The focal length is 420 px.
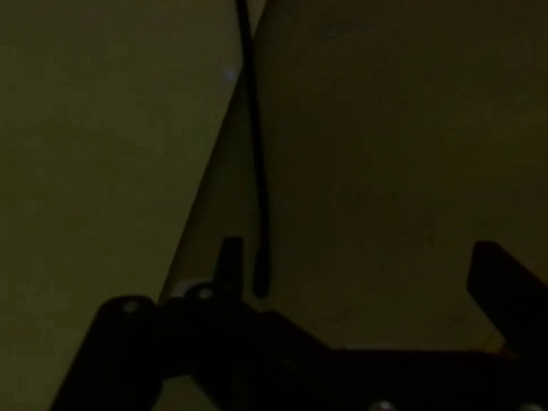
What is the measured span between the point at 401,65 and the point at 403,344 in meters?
0.130

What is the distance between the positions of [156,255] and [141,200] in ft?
0.084

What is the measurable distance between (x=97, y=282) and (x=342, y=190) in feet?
0.381

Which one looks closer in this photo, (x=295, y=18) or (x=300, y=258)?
(x=295, y=18)

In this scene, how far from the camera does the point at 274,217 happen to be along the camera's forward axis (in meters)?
0.182

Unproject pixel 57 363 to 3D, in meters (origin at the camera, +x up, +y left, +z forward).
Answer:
(-0.076, 0.104, 0.204)

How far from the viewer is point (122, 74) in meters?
0.161

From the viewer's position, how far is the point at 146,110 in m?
0.165

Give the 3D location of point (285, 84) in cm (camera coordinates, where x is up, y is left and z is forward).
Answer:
(4.7, -0.5, 16.3)

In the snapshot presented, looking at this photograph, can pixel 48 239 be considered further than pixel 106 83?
Yes

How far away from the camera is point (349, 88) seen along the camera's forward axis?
0.164 meters

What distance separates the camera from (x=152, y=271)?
18.7cm

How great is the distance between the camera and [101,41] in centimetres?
15.8

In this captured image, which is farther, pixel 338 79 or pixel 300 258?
pixel 300 258

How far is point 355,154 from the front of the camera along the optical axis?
17.2 centimetres

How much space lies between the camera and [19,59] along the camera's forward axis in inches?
6.30

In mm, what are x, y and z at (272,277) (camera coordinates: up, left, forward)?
(-33, 1, 191)

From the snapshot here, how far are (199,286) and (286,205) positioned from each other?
7.2 centimetres

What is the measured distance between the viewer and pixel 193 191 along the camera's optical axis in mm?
175

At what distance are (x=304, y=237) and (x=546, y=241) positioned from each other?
109 millimetres

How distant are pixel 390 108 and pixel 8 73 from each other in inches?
5.81
